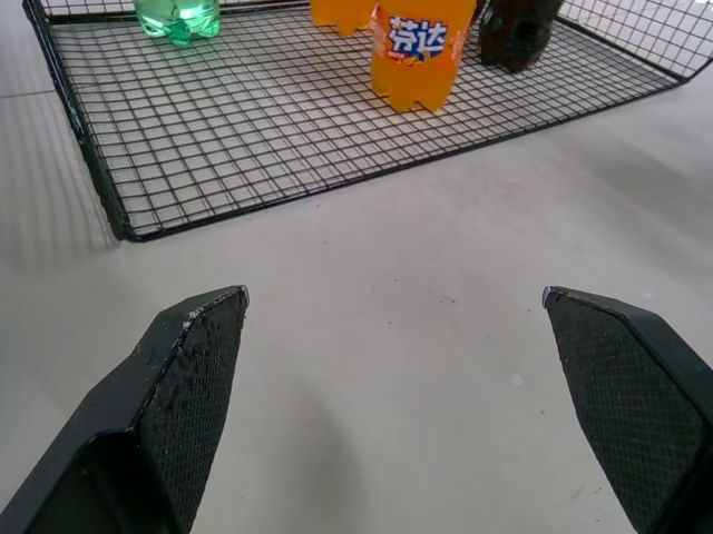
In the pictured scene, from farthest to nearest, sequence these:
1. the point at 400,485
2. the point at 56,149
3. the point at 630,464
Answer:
the point at 56,149
the point at 400,485
the point at 630,464

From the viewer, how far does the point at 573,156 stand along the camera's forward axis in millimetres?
299

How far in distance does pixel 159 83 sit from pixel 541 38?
0.956ft

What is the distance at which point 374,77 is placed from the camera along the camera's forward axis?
304 mm

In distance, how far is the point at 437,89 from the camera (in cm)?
29.6

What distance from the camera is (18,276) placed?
0.180 meters

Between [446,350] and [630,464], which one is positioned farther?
[446,350]

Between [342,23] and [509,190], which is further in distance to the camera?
[342,23]

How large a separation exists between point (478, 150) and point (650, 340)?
24.2 cm

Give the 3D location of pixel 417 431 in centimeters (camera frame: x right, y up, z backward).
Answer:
(2.2, -5.8, -15.6)

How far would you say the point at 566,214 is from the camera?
0.834 feet

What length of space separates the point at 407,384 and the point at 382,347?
18 millimetres

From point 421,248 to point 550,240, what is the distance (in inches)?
2.92

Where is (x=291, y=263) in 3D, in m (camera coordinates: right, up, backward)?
(-0.030, 0.003, -0.202)

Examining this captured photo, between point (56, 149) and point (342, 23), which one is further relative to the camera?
point (342, 23)

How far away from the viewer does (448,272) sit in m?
0.212

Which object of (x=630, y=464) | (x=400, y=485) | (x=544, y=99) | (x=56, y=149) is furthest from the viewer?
(x=544, y=99)

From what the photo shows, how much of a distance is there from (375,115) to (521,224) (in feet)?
0.428

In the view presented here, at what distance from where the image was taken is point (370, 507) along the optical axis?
0.447ft

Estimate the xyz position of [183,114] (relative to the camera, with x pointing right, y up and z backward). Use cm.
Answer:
(-11.0, 9.9, -27.8)

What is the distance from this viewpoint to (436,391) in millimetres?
167

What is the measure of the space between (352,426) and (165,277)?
0.102 metres

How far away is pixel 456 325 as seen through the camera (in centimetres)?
19.0
